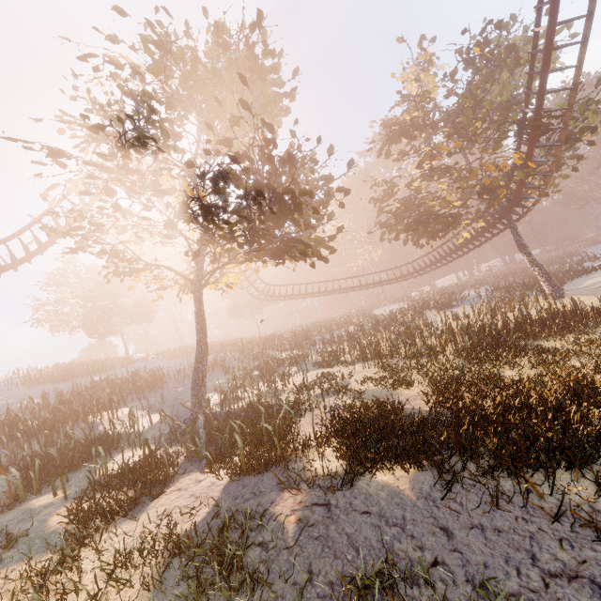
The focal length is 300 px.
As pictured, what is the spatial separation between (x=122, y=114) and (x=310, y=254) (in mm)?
9256

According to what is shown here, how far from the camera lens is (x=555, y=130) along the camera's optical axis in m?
17.6

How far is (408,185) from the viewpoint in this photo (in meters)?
23.1

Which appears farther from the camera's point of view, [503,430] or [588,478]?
[503,430]

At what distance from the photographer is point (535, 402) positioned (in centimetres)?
686

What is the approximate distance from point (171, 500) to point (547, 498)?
23.6 ft

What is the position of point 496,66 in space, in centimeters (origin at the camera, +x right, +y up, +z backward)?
(1284, 1536, -1970)

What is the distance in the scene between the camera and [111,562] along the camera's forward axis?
529 centimetres

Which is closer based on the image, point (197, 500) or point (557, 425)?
point (557, 425)

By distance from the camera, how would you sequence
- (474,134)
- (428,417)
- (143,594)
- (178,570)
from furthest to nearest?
(474,134)
(428,417)
(178,570)
(143,594)

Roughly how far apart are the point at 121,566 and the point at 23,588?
1783mm

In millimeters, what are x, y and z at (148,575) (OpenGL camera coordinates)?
(-2281, -4131, -4520)

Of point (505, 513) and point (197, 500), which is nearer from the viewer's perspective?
point (505, 513)

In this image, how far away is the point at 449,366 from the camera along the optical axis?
11.7 m

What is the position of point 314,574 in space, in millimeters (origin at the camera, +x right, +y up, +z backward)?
(186, -3736, -4102)

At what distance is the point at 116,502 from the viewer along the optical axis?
668 centimetres

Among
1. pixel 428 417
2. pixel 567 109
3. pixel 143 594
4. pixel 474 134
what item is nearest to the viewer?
pixel 143 594

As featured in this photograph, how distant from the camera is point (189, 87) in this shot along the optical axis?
10914 millimetres

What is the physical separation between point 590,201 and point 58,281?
111 m

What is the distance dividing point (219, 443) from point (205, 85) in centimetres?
1213

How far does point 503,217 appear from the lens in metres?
22.0

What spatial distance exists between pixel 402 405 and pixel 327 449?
252 centimetres

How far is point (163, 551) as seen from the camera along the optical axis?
16.8 feet
